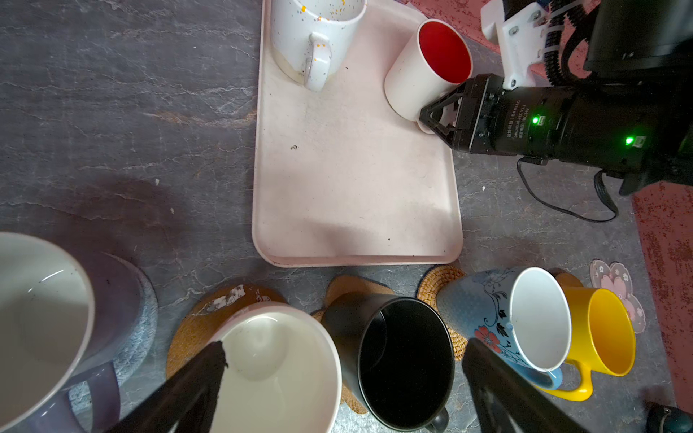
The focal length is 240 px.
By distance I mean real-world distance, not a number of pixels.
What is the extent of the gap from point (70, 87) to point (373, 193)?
31.0cm

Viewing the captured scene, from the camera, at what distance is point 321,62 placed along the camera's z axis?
0.22 metres

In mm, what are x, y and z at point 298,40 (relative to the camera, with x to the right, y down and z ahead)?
(-44, -160, 239)

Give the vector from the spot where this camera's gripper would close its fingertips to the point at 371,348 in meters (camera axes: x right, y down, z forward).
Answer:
(0.029, 0.080, 0.161)

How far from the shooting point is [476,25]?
18.38 inches

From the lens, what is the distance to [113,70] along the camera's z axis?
237 millimetres

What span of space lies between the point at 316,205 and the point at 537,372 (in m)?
0.28

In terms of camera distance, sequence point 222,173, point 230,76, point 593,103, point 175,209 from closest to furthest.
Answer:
point 593,103 → point 175,209 → point 222,173 → point 230,76

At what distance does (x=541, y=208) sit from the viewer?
0.43 m

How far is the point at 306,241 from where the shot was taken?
266mm

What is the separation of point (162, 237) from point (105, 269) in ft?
0.25

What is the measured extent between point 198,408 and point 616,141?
27.9cm

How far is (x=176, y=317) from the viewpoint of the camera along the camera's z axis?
21.4 centimetres

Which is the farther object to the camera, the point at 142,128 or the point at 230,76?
the point at 230,76

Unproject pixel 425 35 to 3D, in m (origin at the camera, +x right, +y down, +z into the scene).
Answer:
(0.101, -0.208, 0.303)

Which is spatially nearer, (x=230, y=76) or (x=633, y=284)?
(x=230, y=76)

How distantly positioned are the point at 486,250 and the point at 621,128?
0.724ft

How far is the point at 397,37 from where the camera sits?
0.38 m

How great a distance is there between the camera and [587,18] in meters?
0.19

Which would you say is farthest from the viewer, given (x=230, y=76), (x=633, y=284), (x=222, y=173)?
(x=633, y=284)

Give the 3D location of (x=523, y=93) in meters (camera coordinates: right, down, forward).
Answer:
(0.165, -0.104, 0.224)

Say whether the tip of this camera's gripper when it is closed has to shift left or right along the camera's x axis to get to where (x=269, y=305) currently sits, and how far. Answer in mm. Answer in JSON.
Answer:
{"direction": "left", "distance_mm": 41}

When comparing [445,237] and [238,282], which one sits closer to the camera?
[238,282]

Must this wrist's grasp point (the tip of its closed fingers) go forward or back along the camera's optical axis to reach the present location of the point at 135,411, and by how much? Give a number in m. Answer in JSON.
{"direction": "back", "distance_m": 0.031}

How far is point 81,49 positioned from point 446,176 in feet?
1.41

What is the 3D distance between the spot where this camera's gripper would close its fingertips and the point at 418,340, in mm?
150

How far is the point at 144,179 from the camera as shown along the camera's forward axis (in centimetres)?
22.7
